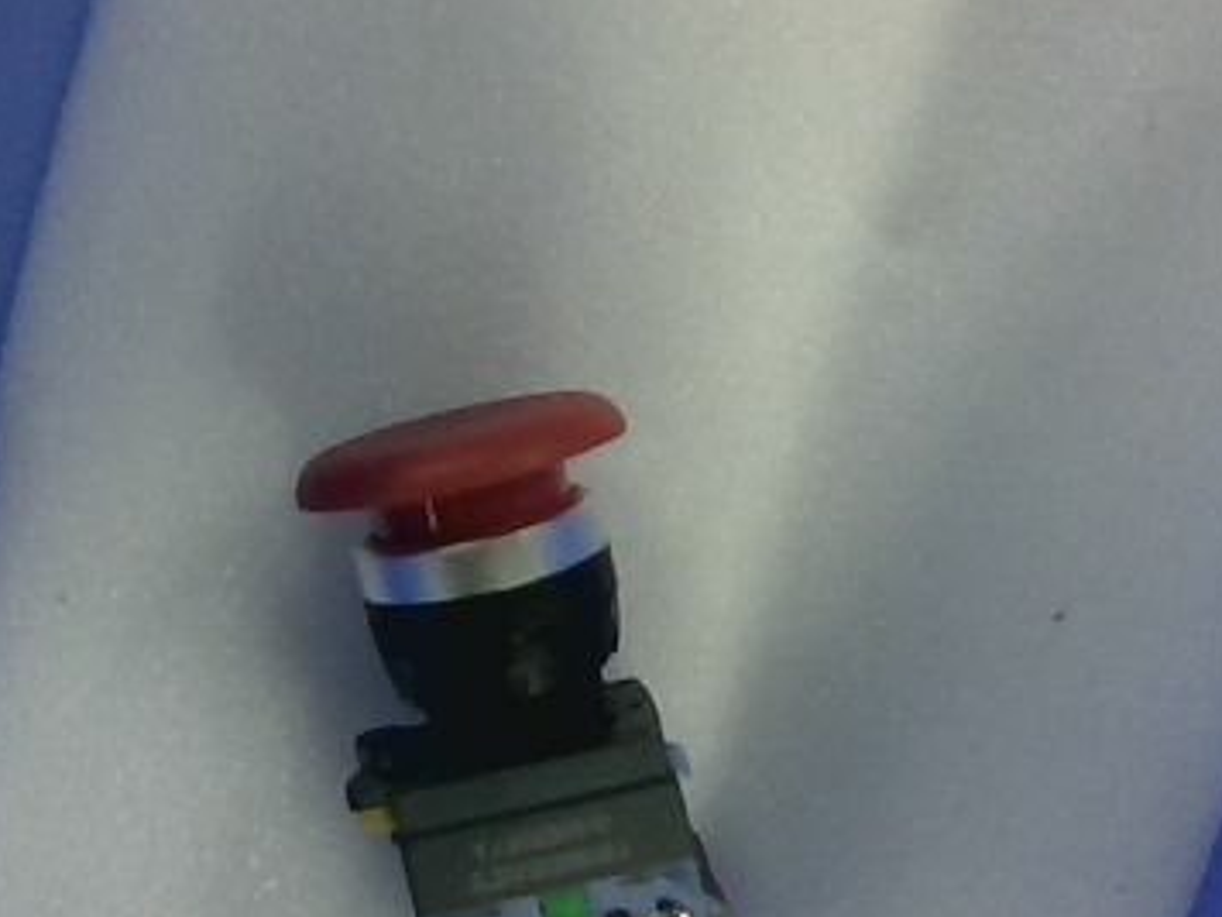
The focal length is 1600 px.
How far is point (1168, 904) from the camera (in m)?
0.219
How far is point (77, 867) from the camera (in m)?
0.210
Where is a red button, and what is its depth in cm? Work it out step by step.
Position in the image: (471, 472)
Edges: (301, 507), (591, 449)
Size in pixels = √((591 - 301)² + (507 - 449)²) = 296 px
Actual size ≈ 3.3 cm
Distance from the camera = focal length · actual size / size in pixels = 1600 · 3.3 / 296 = 17.8 cm
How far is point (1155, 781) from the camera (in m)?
0.217
